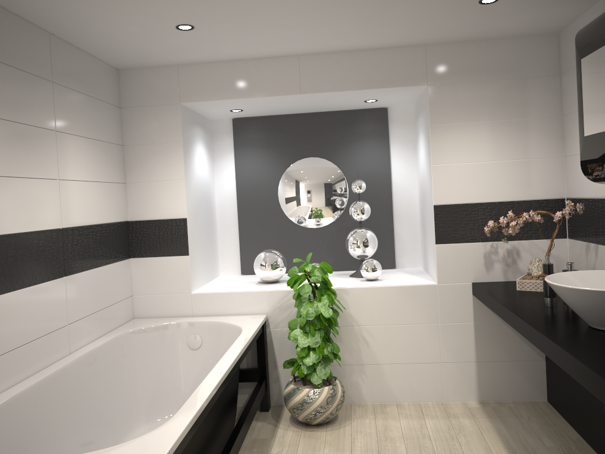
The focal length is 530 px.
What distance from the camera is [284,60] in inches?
147

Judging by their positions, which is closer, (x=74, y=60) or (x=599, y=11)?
(x=599, y=11)

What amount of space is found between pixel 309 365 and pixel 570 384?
1.61m

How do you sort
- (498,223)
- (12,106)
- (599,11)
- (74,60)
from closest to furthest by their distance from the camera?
(12,106)
(599,11)
(74,60)
(498,223)

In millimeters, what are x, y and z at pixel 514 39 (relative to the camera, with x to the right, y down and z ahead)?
(1461, -1289, 3587)

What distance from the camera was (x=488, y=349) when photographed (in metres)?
3.73

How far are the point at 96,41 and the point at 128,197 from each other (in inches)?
45.7

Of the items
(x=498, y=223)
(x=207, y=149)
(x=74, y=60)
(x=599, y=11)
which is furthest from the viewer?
(x=207, y=149)

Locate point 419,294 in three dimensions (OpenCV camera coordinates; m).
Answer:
(0.83, 0.48, 3.75)

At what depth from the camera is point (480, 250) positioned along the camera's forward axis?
3.69m

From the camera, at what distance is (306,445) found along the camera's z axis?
3247 mm

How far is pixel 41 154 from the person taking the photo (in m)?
2.86

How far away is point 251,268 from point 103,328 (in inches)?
59.2

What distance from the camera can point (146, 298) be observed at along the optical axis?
395 centimetres

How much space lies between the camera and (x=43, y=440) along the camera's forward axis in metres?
2.59

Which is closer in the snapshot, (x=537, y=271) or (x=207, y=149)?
(x=537, y=271)

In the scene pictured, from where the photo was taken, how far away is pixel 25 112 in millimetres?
2733

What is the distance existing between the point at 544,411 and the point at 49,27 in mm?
3870

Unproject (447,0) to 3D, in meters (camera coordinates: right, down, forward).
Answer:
(0.79, -1.23, 2.83)

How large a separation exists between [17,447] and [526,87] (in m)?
3.63

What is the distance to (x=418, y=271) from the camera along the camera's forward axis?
4.39 metres

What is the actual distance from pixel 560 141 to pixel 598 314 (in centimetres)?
171

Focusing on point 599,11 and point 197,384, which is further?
point 197,384
